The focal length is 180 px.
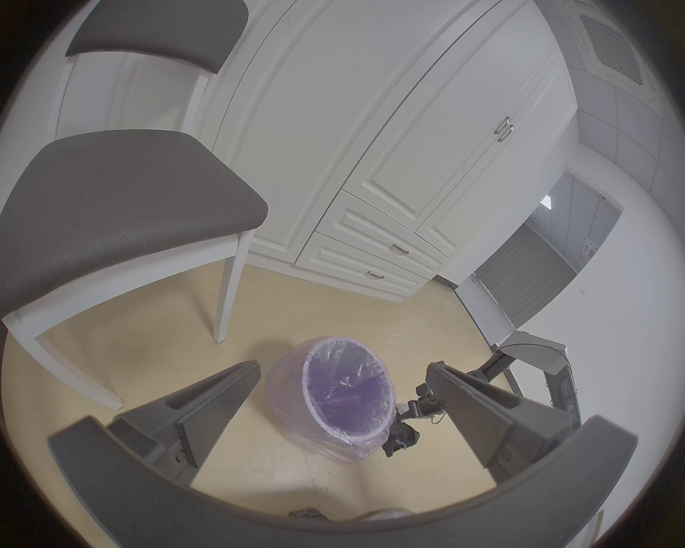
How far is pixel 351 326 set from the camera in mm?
824

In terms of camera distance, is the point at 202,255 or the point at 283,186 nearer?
the point at 202,255

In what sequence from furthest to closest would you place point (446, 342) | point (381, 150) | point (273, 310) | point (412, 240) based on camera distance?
point (446, 342) → point (412, 240) → point (273, 310) → point (381, 150)

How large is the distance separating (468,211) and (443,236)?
0.173 metres

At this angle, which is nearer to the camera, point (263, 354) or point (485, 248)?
point (263, 354)

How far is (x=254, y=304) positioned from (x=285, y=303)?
122mm

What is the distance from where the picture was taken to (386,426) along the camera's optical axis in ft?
1.021

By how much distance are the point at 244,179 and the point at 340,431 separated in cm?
66.1

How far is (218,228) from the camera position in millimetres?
180

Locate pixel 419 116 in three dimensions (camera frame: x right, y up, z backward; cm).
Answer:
(23.7, 48.1, -42.9)

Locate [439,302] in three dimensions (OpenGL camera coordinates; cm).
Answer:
(98.0, -27.9, -172.0)

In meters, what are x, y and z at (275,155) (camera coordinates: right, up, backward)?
(-0.184, 0.335, -0.449)

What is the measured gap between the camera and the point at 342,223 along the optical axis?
2.198 feet

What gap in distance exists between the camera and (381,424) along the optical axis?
311mm

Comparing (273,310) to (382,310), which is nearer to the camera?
(273,310)

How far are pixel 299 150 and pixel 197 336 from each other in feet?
1.962

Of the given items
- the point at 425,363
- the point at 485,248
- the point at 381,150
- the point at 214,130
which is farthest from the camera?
the point at 485,248

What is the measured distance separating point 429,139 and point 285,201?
518mm

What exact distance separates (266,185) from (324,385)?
0.573m

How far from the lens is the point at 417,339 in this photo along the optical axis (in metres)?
1.047

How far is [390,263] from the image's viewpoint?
0.886 metres

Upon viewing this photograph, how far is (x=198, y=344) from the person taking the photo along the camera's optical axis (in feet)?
1.355

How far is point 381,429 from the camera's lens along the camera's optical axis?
11.81 inches
